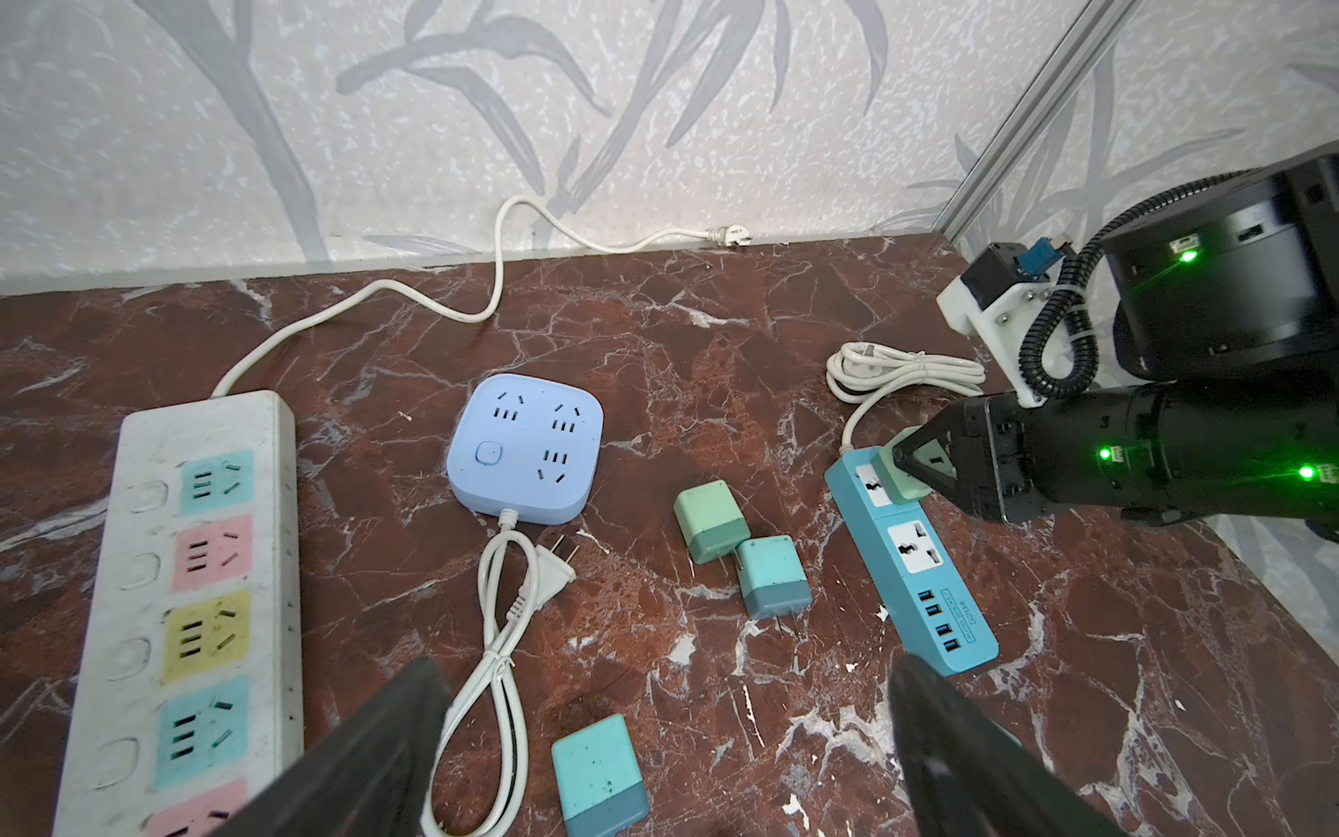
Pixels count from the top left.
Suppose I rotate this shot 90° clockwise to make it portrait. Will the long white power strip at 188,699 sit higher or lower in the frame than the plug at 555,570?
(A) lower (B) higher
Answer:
B
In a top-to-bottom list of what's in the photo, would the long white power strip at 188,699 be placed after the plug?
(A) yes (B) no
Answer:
A
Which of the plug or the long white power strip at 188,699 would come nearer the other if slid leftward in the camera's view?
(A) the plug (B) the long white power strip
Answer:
A
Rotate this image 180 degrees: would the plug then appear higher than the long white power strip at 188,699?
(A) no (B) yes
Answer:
A
